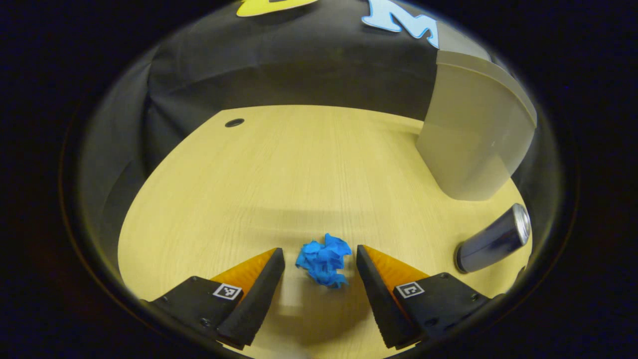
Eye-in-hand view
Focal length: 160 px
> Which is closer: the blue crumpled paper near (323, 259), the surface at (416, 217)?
The blue crumpled paper near (323, 259)
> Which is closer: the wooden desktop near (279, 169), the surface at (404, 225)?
The surface at (404, 225)
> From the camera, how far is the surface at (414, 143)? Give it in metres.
Around 0.334 metres
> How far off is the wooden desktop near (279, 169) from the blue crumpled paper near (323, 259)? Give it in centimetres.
Around 16.4 centimetres
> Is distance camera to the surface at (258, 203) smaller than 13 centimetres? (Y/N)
N
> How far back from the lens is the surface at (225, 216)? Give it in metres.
Around 0.177 metres
